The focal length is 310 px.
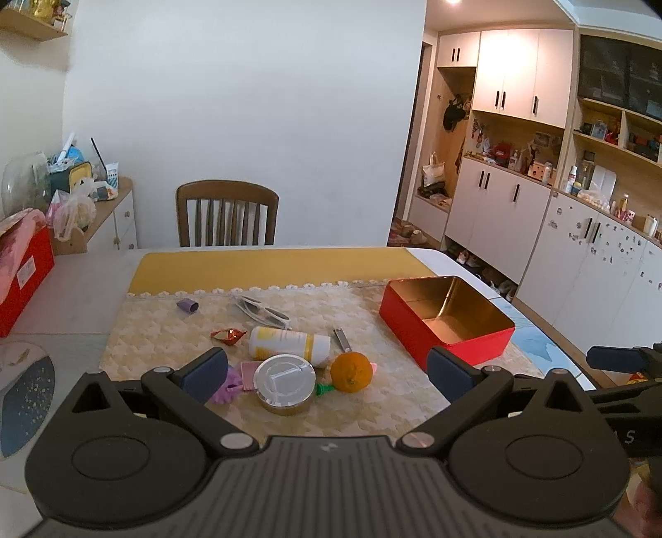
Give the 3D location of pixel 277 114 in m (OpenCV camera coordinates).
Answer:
(-0.213, -0.675, 1.158)

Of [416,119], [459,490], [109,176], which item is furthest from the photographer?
[416,119]

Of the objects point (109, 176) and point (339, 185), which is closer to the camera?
point (109, 176)

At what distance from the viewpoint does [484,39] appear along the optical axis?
1858 millimetres

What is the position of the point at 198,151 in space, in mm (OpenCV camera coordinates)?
(-530, -512, 1116)

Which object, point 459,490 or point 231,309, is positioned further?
point 231,309

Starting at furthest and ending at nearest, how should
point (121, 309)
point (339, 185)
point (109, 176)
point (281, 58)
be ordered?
point (339, 185) > point (281, 58) > point (109, 176) > point (121, 309)

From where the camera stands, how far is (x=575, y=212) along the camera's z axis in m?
1.528

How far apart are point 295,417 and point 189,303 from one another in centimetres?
25.9

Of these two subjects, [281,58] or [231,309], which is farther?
[281,58]

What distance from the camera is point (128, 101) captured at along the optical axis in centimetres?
89.3

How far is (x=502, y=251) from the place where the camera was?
2.177 metres

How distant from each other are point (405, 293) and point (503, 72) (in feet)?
8.092

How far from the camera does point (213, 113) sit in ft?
3.476

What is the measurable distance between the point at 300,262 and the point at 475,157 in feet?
7.862

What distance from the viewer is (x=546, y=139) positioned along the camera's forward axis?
75.28 inches

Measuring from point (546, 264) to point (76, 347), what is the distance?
242.2 cm

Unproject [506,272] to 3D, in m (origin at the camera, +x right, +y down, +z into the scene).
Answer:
(1.403, -0.034, 2.152)

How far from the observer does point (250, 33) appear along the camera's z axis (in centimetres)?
93.3

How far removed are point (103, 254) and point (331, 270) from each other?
1.782ft

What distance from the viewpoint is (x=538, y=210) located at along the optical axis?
71.70 inches

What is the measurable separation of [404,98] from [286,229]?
2.850ft

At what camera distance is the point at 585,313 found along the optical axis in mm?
1503
